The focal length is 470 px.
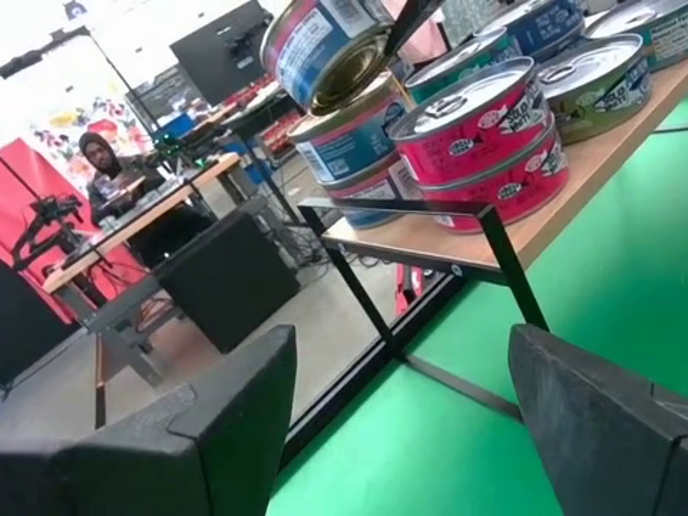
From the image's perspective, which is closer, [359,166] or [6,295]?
[359,166]

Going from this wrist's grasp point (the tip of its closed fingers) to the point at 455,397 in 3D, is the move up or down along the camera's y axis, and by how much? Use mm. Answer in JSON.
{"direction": "down", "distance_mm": 92}

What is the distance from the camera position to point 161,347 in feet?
10.64

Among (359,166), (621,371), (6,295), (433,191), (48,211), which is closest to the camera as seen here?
(621,371)

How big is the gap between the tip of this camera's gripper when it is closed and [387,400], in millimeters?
317

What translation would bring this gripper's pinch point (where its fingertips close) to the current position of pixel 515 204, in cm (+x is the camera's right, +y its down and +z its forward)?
(7.4, -4.8, 12.9)

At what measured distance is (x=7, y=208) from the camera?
4.07 meters

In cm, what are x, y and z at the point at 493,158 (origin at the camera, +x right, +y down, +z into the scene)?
(7.4, -4.9, 22.7)

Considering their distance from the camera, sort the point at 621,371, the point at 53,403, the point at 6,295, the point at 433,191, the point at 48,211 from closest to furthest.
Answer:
the point at 621,371 < the point at 433,191 < the point at 48,211 < the point at 53,403 < the point at 6,295

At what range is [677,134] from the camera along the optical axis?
498 mm

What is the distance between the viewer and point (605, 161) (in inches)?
9.83

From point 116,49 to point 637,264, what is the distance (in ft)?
15.60

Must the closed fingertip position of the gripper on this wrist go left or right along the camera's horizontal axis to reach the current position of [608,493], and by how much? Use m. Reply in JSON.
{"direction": "right", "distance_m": 0.026}

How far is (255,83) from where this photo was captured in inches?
122.15

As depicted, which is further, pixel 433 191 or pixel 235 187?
pixel 235 187

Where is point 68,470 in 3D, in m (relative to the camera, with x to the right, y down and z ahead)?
(-0.021, 0.016, 0.036)

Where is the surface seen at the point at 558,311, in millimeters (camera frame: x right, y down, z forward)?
(181, 45, 385)

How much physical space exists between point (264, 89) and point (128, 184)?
1.08 metres

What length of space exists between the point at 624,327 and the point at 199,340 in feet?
9.59

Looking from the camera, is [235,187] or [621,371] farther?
[235,187]

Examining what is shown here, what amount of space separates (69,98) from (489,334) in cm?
462.7

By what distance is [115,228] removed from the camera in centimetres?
269.2

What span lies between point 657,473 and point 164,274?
2550mm

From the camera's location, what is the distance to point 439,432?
0.35 meters

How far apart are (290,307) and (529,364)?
2.65 m

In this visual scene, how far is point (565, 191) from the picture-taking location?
9.53 inches

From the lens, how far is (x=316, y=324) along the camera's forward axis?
93.12 inches
